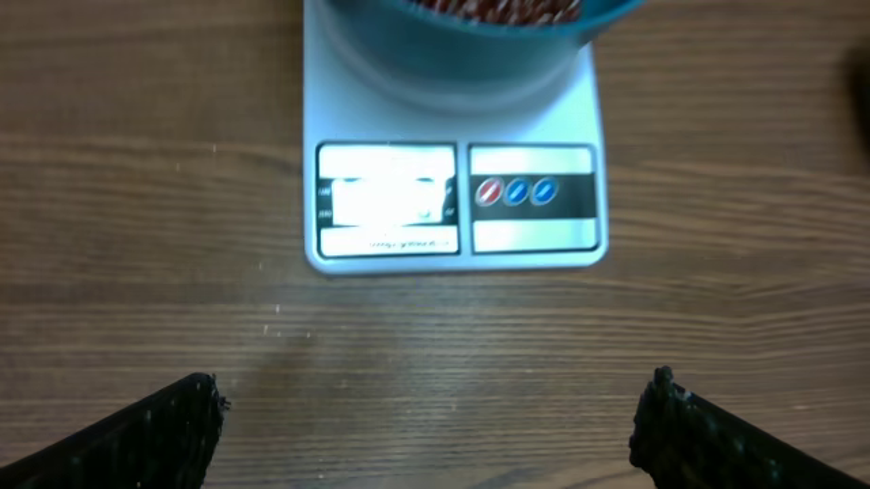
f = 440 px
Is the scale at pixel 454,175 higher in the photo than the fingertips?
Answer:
Yes.
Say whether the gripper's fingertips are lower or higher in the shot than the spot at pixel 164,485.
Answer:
The gripper's fingertips are higher in the shot.
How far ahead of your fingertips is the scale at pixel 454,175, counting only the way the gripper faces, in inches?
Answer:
Around 5.6 in to go.
